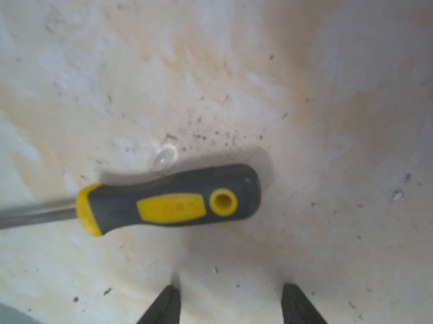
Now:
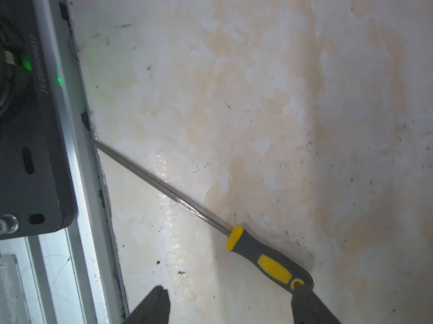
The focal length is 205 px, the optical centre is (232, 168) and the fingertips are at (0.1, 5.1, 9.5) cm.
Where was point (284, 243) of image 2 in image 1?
[181, 154]
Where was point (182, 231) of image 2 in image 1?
[58, 250]
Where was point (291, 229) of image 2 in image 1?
[171, 123]
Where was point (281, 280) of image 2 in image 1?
[194, 216]
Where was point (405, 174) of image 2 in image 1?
out of view
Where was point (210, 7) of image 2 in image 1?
out of view
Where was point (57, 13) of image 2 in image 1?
out of view
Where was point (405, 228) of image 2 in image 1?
out of view
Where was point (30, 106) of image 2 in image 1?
out of view
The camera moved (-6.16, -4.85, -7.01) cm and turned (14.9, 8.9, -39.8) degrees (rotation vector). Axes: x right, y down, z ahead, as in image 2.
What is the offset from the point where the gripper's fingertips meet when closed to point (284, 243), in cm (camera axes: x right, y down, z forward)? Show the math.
Same point in image 1: (181, 154)
Lens distortion: small
Corrected for the turn = (181, 154) rotated by (-14.9, -8.9, 39.8) degrees = (152, 162)
Disparity in x = 152 − 284 = -132 px
Pixels from centre = 152 − 232 = -80 px
Depth = (focal length × move right − pixels from centre × move ahead) ÷ disparity = (205 × (-6.16) − (-80) × (-7.01)) ÷ (-132) = (-1262.8 − 560.8) ÷ (-132) = -1823.6 ÷ (-132) = 13.8 cm
Right of the camera ≈ 3.5 cm
Down from the camera ≈ 4.7 cm
Offset = (right, down, depth) − fingertips = (3.5, 4.7, 13.8) − (0.1, 5.1, 9.5) = (3.4, -0.4, 4.3) cm
Between the fingers? no
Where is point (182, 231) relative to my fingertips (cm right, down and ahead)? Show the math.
Same point in image 1: (58, 250)
Lens distortion: small
Corrected for the turn = (58, 250) rotated by (-14.9, -8.9, 39.8) degrees = (-56, 150)
Disparity in x = -56 − 182 = -238 px
Pixels from centre = -56 − 232 = -288 px
Depth = (focal length × move right − pixels from centre × move ahead) ÷ disparity = (205 × (-6.16) − (-288) × (-7.01)) ÷ (-238) = (-1262.8 − 2018.88) ÷ (-238) = -3281.68 ÷ (-238) = 13.8 cm
Right of the camera ≈ -3.4 cm
Down from the camera ≈ 4.0 cm
Offset = (right, down, depth) − fingertips = (-3.4, 4.0, 13.8) − (0.1, 5.1, 9.5) = (-3.5, -1.1, 4.3) cm
Between the fingers? no
